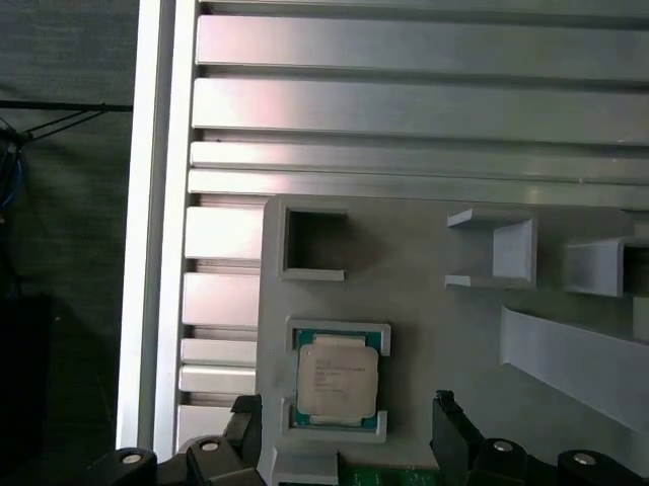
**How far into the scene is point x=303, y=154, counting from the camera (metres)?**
Around 0.245 m

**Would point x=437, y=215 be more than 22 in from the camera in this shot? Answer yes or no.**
No

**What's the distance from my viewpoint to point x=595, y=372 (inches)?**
Around 6.1 in

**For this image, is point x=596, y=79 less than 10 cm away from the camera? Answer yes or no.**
No

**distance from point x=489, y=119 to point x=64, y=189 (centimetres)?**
Around 120.3 cm

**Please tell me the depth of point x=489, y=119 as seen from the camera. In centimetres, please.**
Around 24.4 cm

